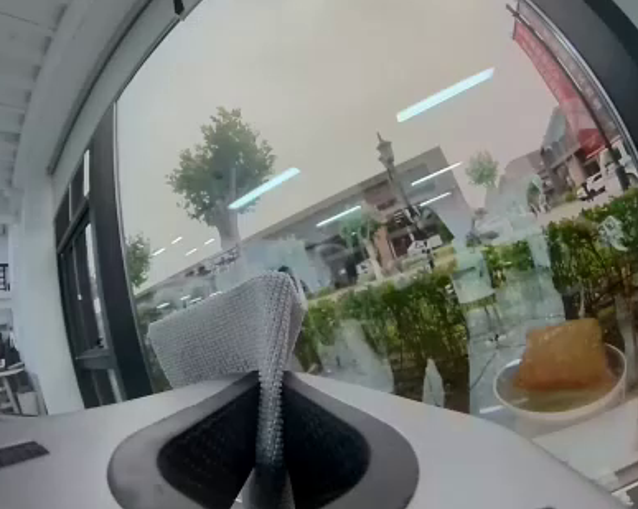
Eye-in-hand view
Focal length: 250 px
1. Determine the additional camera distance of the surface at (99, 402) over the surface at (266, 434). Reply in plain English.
The difference in camera distance, the surface at (99, 402) minus the surface at (266, 434), is 100.1cm.
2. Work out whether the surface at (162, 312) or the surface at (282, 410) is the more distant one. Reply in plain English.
Seen from the camera, of the surface at (162, 312) and the surface at (282, 410) the further one is the surface at (162, 312).
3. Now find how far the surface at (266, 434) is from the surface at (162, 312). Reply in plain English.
As the crow flies, the surface at (162, 312) to the surface at (266, 434) is 107.3cm.
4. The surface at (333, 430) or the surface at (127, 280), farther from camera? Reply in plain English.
Given the surface at (333, 430) and the surface at (127, 280), the farther one from the lens is the surface at (127, 280).
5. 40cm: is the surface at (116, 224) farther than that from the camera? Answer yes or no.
yes
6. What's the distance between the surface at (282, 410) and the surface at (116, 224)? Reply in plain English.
The 3D distance between the surface at (282, 410) and the surface at (116, 224) comes to 124.6cm.
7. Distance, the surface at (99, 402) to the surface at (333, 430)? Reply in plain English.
Straight-line distance, the surface at (99, 402) to the surface at (333, 430): 194.3cm.
